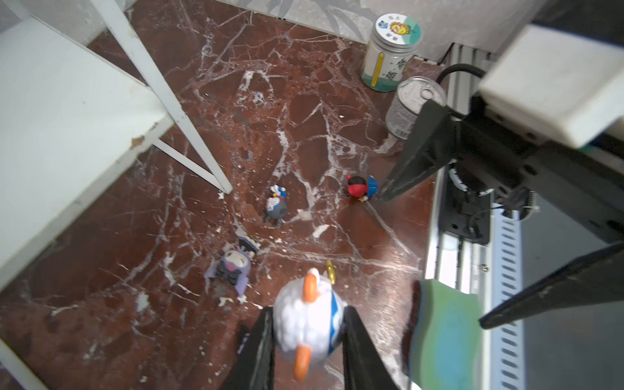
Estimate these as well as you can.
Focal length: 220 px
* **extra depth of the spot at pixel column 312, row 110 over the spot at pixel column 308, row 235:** 8.5 cm
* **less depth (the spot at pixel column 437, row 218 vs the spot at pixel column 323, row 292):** The spot at pixel column 323, row 292
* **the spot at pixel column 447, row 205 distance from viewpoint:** 33.1 cm
